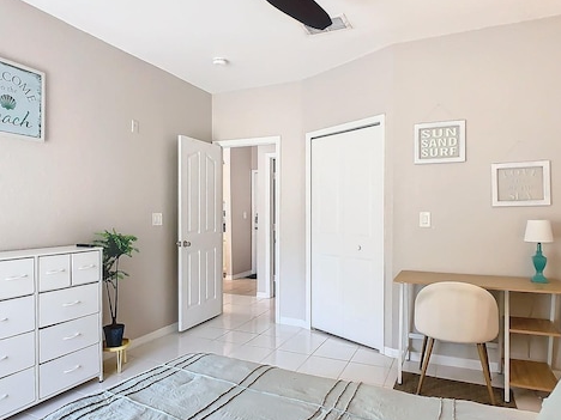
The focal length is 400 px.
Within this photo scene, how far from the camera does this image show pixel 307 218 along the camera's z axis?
4276mm

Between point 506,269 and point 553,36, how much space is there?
177 centimetres

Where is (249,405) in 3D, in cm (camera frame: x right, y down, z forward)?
(-11, 70, 140)

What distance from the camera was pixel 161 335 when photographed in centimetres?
398

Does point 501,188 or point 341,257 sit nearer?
point 501,188

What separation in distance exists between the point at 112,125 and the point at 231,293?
3.54m

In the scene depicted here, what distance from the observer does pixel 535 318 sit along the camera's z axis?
3.05 meters

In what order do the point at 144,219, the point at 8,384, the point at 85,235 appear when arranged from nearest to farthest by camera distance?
the point at 8,384
the point at 85,235
the point at 144,219

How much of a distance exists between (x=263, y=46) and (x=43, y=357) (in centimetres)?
290

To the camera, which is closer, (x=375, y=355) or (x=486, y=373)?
(x=486, y=373)

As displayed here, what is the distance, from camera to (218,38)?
3339mm

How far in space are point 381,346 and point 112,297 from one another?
2428mm

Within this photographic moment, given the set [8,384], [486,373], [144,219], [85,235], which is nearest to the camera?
[8,384]

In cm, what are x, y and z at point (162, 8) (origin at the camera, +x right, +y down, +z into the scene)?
(-84, -141, 284)

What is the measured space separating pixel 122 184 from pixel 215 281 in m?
1.70

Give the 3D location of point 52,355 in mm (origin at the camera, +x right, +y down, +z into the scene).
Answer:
(-1465, 939, 2482)

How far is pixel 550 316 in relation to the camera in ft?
9.90

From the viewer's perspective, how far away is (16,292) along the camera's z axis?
227cm

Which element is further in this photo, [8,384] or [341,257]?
[341,257]

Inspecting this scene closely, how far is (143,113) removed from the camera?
3.81 m

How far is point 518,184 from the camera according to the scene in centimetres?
313

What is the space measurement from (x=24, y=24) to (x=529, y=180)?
3.81 meters

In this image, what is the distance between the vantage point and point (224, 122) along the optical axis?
4826 millimetres
